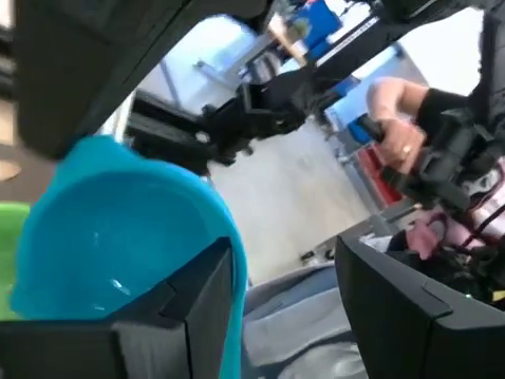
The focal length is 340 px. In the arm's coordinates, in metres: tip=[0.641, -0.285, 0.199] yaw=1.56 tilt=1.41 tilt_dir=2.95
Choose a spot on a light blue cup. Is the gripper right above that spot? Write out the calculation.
Light blue cup: pixel (128, 215)
Going straight down, the gripper lands: below the picture
Gap right in the picture ≈ -0.040 m
Gap up in the picture ≈ 0.010 m
Picture right, in the arm's axes = (cos(yaw), sin(yaw)) = (cos(1.56), sin(1.56)) = (0.011, 1.000)
Picture up, in the arm's axes = (-sin(yaw), cos(yaw)) = (-1.000, 0.011)
Move = gap right · picture right + gap up · picture up = -0.040 · (0.011, 1.000) + 0.010 · (-1.000, 0.011) = (-0.010, -0.040) m
Target = tip + move = (0.641, -0.285) + (-0.010, -0.040) = (0.631, -0.325) m
Length of the move = √((-0.010)² + (-0.040)²) = 0.041 m
Lined up (within 0.02 m)? 0.041 ≥ 0.02, so no
